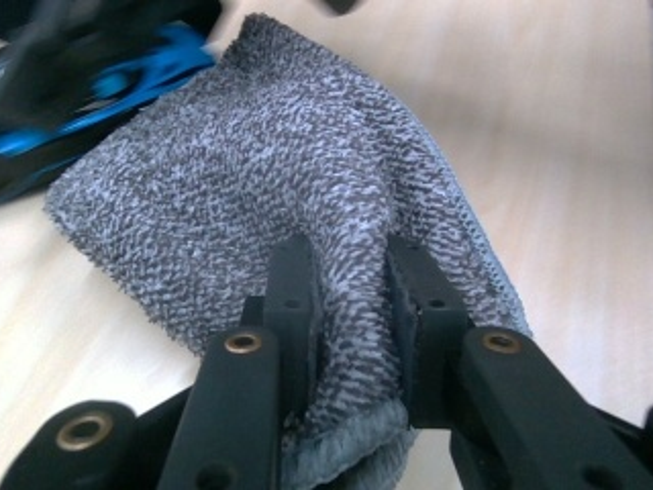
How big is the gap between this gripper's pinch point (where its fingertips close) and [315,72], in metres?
0.053

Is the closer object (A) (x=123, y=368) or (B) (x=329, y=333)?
(B) (x=329, y=333)

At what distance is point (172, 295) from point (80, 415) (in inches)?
1.69

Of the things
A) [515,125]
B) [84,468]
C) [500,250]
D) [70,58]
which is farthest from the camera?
[515,125]

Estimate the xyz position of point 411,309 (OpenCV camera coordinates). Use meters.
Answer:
(0.013, 0.010, 0.070)

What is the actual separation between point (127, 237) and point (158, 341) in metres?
0.061

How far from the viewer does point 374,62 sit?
22.5 centimetres

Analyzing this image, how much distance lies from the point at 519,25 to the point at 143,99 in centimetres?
20.1

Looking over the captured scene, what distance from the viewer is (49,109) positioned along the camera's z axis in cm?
14.1

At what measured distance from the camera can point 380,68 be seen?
8.78 inches

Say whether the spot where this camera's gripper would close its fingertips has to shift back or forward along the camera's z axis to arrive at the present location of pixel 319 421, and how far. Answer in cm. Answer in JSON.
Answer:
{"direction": "back", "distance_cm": 4.1}

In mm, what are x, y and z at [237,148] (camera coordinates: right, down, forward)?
(-21, -23, 102)

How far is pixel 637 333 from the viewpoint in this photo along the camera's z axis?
16.3cm

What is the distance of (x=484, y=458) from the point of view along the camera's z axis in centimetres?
6.3

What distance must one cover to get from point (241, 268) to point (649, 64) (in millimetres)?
250

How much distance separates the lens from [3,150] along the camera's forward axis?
0.153 metres

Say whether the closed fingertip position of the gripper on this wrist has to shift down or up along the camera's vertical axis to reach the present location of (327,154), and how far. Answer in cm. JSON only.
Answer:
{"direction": "up", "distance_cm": 2.8}

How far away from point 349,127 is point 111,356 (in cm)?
11.0

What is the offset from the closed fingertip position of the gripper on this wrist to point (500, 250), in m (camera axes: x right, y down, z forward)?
(0.064, -0.006, 0.062)

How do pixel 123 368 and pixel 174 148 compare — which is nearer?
pixel 174 148

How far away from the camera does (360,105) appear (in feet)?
0.350

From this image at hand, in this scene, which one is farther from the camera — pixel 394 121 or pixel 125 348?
pixel 125 348

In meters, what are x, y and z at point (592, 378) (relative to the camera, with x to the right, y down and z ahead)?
(0.090, 0.045, 0.154)

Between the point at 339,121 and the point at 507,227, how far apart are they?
0.106 meters

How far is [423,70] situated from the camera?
0.224m

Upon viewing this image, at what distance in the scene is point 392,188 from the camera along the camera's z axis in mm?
100

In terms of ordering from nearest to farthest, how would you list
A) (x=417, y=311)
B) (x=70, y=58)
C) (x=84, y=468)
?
(x=84, y=468)
(x=417, y=311)
(x=70, y=58)
